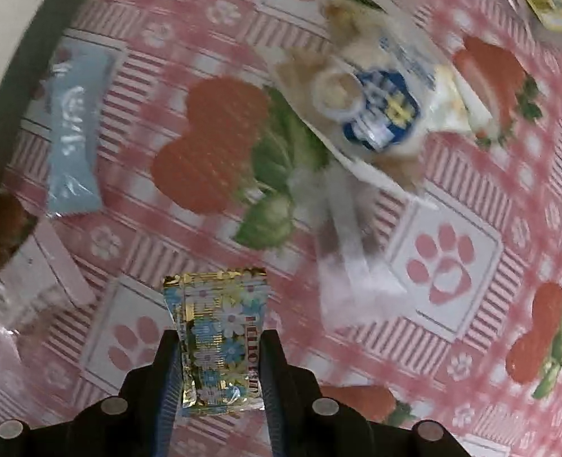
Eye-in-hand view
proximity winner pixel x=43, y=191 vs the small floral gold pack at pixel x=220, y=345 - the small floral gold pack at pixel x=220, y=345
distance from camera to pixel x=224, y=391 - 122 millimetres
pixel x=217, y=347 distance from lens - 119 millimetres
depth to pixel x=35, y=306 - 200 millimetres
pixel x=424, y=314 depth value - 230 millimetres
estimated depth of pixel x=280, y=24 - 216 millimetres
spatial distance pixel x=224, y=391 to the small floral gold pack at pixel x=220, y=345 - 21 millimetres
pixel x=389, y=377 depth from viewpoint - 230 millimetres
